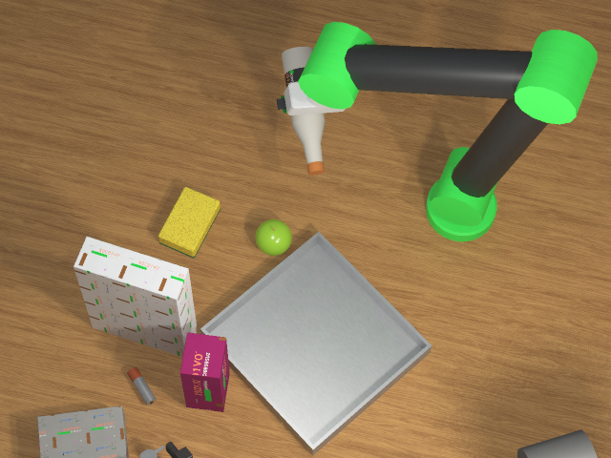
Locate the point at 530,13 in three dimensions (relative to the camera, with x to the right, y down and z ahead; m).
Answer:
(0.449, -0.430, 3.147)

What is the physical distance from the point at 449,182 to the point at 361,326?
0.307 metres

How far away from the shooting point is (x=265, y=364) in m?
2.834

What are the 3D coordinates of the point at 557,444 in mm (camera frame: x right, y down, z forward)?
(356, 304, 2227)

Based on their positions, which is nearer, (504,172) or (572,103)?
(572,103)

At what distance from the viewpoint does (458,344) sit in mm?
2858

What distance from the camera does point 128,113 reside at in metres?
3.045

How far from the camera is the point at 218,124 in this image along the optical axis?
3.037 meters

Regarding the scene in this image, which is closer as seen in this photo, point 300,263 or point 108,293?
point 108,293

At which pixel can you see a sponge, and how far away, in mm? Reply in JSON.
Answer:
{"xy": [189, 222], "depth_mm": 2913}

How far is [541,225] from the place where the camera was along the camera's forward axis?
2.957m

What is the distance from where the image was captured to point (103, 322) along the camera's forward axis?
281.5 cm

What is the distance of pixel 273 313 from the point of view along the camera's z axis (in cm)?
287.5

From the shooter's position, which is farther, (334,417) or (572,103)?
(334,417)

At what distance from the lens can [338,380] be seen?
282.4 cm

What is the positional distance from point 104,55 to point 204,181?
34.2cm

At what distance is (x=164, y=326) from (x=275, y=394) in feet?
0.804

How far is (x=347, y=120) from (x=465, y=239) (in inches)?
13.21
